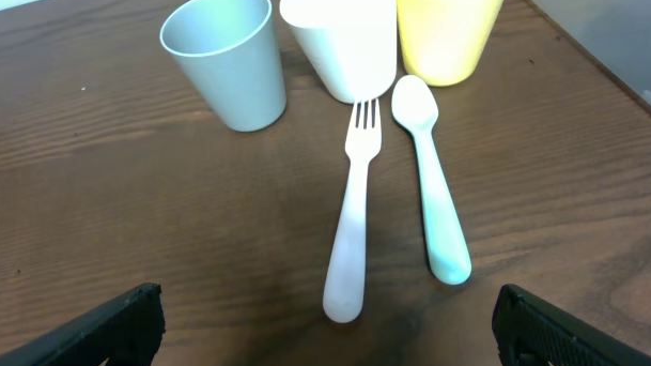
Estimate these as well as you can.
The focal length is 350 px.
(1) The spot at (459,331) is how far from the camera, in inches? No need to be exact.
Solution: 7
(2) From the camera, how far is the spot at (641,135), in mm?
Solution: 226
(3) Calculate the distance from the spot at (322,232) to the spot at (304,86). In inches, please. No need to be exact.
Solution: 6
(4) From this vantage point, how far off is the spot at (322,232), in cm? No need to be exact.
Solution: 22
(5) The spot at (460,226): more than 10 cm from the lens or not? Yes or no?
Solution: yes
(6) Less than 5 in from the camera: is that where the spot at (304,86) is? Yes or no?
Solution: no
